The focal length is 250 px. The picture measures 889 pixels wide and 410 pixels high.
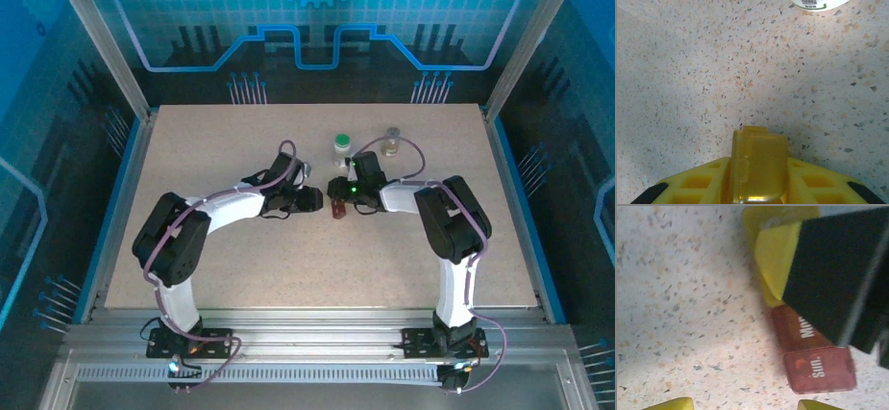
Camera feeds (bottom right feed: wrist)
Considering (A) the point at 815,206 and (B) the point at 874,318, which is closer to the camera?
(B) the point at 874,318

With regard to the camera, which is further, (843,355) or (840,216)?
(843,355)

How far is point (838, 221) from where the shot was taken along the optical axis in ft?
0.324

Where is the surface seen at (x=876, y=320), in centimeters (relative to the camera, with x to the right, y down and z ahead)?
(5.1, 0.5, 10.7)

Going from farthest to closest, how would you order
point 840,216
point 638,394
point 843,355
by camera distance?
point 843,355 > point 638,394 > point 840,216

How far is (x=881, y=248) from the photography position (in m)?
0.096

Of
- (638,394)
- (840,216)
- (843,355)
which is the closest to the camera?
(840,216)

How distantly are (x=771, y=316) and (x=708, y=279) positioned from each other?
47 millimetres

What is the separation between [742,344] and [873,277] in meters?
0.083

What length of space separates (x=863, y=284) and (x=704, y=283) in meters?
0.083

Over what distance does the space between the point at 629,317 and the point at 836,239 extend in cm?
10.1

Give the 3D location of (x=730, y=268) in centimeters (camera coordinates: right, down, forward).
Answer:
(-1.3, -2.3, 15.3)

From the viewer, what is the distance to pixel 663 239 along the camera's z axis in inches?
5.25

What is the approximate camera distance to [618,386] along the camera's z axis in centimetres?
11.9

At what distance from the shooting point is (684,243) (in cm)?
13.9

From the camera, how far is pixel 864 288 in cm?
10.2

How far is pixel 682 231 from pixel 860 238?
0.298ft

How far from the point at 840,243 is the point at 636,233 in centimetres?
9.8

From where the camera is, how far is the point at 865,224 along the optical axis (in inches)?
3.71

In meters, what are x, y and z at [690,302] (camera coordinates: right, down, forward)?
(-0.035, -0.003, 0.139)

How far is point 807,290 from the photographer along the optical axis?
0.367 feet

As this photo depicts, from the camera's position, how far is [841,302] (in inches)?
4.20

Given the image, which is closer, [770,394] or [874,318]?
[874,318]
